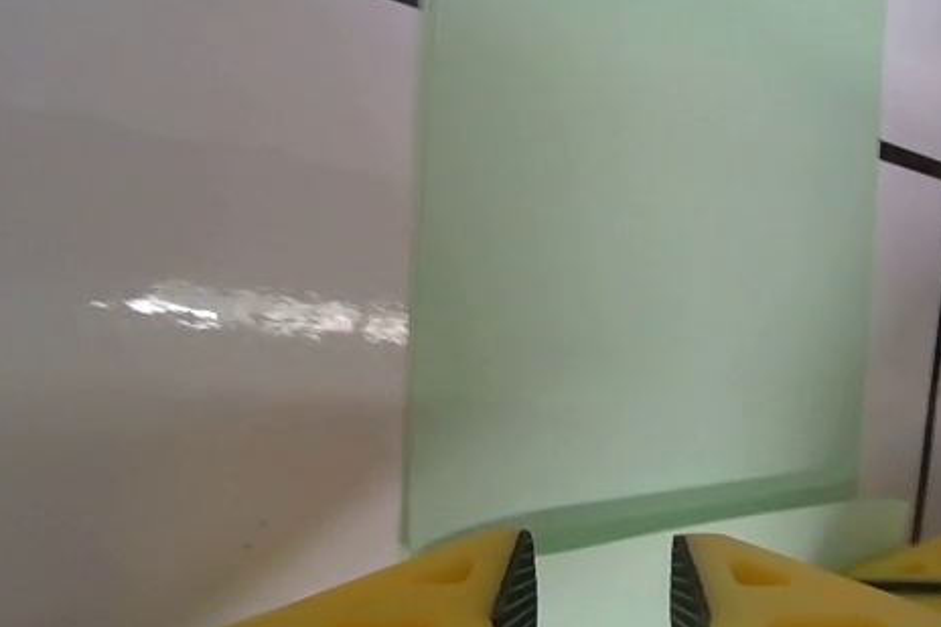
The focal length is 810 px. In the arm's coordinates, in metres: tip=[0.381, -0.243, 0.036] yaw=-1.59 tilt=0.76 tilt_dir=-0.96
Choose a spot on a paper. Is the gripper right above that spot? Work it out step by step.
Paper: at (637, 232)
Spot straight below the gripper: (492, 509)
Error right in the image ≈ 0.025 m
Error up in the image ≈ 0.039 m
Image right, in the arm's axes = (cos(yaw), sin(yaw)) = (cos(-1.59), sin(-1.59)) = (-0.019, -1.000)
Image up, in the arm's axes = (-sin(yaw), cos(yaw)) = (1.000, -0.019)
Move = error right × image right + error up × image up = 0.025 × (-0.019, -1.000) + 0.039 × (1.000, -0.019) = (0.039, -0.026) m
Target = tip + move = (0.381, -0.243) + (0.039, -0.026) = (0.420, -0.269) m
Length of the move = √(0.039² + (-0.026)²) = 0.047 m
Lined up (within 0.02 m)? 0.047 ≥ 0.02, so no
